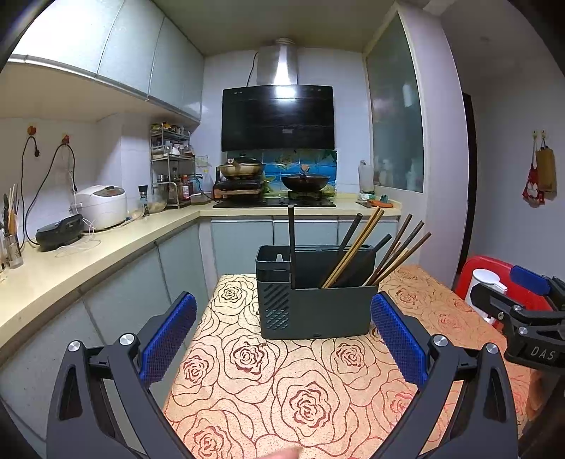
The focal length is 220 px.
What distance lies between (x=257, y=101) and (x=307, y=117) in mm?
392

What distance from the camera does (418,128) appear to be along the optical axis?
33.51 inches

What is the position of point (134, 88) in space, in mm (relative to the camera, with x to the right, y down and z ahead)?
(-734, -726, 705)

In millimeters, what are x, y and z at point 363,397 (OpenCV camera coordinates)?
(118, 237, 234)

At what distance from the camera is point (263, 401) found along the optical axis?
24.2 cm

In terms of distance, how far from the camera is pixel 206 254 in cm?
128.3

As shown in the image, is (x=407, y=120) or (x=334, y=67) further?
(x=334, y=67)

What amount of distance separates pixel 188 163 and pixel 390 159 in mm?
1510

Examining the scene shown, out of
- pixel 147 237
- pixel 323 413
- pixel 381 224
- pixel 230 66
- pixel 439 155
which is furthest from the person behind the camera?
pixel 230 66

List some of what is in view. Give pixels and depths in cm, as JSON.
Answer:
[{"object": "holder", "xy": [314, 303], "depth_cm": 35.2}]

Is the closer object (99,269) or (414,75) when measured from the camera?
(99,269)

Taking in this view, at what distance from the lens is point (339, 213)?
1.180 m

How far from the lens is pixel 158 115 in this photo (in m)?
1.120

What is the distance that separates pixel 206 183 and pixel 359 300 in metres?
1.607

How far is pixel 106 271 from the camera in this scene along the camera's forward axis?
49.2cm

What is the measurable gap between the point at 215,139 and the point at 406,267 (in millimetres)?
1634

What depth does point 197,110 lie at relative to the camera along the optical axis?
1.469 metres

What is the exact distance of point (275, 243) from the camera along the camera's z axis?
1244mm
